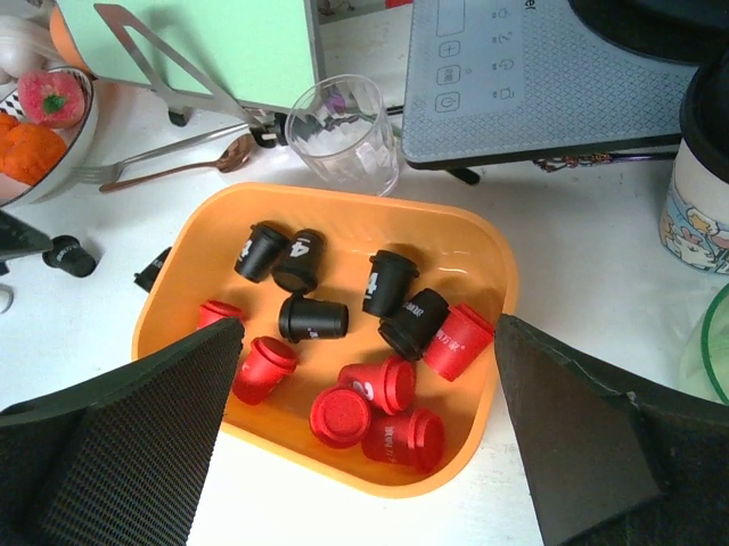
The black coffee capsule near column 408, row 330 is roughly 2.8 cm across.
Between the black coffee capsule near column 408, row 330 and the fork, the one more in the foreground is the black coffee capsule.
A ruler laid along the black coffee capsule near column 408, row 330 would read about 4.5 cm.
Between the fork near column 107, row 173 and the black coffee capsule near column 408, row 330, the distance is 41.1 cm.
